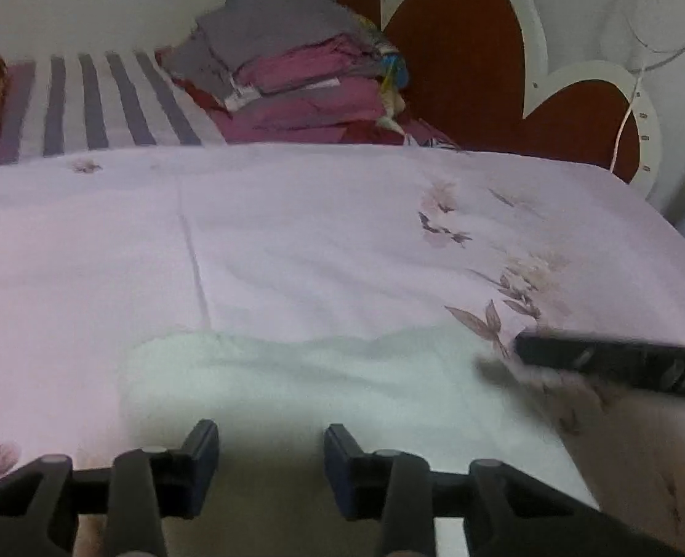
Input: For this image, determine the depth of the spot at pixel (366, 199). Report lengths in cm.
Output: about 39.2 cm
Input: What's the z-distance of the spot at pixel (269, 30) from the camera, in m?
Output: about 1.207 m
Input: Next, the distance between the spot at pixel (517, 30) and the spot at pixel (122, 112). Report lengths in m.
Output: about 1.043 m
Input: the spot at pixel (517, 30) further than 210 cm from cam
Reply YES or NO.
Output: NO
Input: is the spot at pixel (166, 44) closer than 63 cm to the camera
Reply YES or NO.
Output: NO
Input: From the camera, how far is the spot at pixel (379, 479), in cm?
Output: about 10.5 cm
